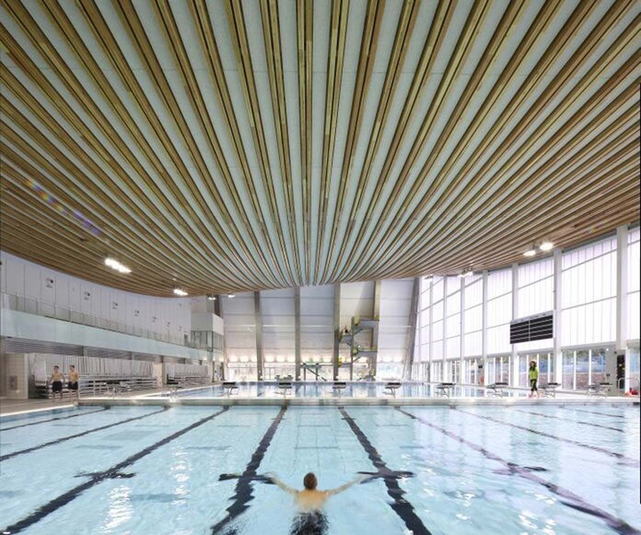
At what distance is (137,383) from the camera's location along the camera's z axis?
20.6 m

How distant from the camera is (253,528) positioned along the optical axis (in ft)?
14.3

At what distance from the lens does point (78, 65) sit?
15.5 ft

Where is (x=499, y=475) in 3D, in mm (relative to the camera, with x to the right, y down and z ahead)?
(2076, 2403, 5949)

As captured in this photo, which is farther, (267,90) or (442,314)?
(442,314)

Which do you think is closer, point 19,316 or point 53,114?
point 53,114

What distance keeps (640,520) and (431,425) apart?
5830 mm

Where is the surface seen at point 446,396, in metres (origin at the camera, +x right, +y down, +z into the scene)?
(3.85, 3.95, 15.72)

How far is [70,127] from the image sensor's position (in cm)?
597

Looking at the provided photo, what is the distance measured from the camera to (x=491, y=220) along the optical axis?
1127 centimetres

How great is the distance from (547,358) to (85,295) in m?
17.8

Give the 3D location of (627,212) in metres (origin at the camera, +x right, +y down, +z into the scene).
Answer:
(7.39, -1.33, 12.35)

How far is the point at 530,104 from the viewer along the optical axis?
18.9ft

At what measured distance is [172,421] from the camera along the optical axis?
10.6 meters

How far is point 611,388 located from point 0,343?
18216 mm

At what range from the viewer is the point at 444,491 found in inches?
209

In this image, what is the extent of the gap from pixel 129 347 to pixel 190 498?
17208 mm

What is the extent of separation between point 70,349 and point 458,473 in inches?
662

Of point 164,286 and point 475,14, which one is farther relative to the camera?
point 164,286

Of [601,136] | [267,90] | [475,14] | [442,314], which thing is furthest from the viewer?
[442,314]

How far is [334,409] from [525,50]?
392 inches

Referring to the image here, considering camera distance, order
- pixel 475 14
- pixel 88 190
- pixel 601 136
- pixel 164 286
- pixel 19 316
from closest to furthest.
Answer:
pixel 475 14 < pixel 601 136 < pixel 88 190 < pixel 19 316 < pixel 164 286

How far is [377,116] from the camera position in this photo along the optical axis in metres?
5.94
